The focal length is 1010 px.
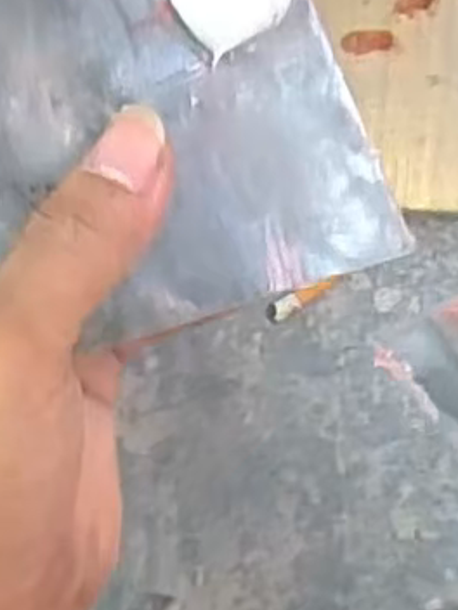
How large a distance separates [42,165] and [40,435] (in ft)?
0.212

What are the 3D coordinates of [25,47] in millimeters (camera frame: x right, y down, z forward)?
(-43, -54, 222)

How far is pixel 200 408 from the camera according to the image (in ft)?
1.875

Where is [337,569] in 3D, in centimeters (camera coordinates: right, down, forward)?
(6.3, 15.4, 58.0)

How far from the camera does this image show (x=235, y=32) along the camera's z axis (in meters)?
0.224

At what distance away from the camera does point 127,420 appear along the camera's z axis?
22.57 inches

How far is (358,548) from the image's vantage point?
57.9cm

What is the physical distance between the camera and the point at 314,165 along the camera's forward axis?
23.4cm

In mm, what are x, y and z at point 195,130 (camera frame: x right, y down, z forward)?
(-8, -37, 229)

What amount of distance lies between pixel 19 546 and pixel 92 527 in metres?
0.031

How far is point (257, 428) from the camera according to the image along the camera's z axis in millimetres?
572

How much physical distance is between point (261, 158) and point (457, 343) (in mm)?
61

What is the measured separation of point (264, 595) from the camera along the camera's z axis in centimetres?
58.0

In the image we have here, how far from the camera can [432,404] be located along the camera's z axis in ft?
0.795

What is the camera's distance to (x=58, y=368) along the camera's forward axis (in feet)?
0.649
